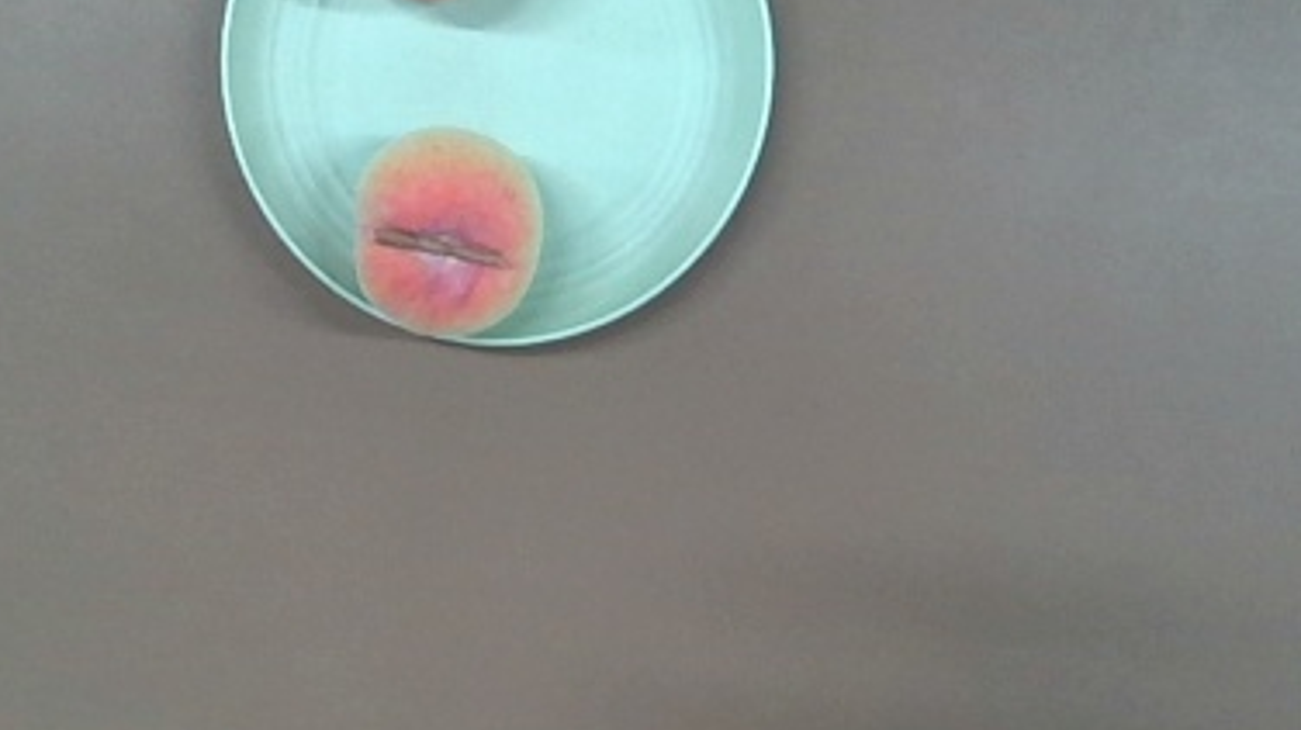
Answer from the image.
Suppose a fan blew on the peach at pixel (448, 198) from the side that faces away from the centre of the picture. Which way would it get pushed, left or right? Right.
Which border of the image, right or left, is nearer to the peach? Left.
